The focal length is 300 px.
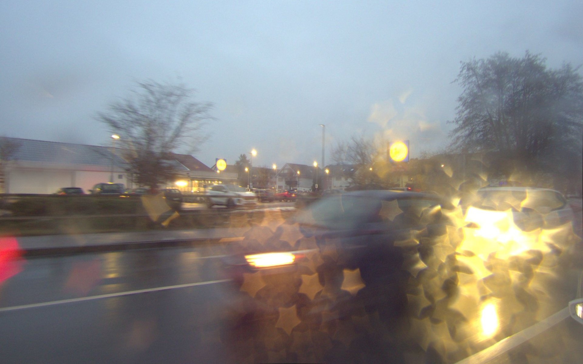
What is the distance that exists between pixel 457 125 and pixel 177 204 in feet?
108

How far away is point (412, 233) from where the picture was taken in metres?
3.93

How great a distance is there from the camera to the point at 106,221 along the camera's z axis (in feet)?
46.2

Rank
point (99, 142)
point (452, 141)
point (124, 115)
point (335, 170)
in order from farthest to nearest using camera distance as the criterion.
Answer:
point (452, 141) → point (335, 170) → point (99, 142) → point (124, 115)

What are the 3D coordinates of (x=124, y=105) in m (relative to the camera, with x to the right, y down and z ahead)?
(-8.35, -3.74, 14.81)

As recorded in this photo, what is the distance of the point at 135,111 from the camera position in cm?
1606

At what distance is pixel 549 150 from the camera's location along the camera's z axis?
2961 centimetres

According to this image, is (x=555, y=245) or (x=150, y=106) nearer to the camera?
(x=555, y=245)

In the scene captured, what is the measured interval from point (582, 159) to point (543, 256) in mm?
34601

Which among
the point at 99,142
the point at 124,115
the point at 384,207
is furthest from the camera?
the point at 99,142

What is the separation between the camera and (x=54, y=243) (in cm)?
853

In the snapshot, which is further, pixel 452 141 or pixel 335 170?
pixel 452 141

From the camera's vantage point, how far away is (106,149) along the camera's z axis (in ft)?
52.8

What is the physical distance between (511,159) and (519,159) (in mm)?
652

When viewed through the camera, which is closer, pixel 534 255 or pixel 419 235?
pixel 419 235

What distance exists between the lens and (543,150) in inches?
1172

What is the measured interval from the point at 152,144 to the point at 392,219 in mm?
15826

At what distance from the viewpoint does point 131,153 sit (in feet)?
47.3

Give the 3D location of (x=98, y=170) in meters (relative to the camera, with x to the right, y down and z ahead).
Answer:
(-24.86, -1.66, 38.16)

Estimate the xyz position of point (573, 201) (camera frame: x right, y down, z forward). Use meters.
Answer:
(6.77, 0.40, 7.24)

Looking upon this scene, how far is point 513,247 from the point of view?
571 cm

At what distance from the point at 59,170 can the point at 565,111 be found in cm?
5672

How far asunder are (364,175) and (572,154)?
21.4 m
